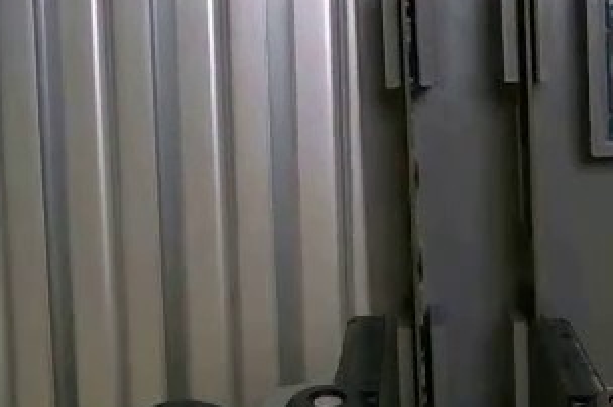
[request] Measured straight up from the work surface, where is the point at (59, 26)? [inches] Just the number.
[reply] 0.0
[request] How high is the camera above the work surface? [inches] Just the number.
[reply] 10.8
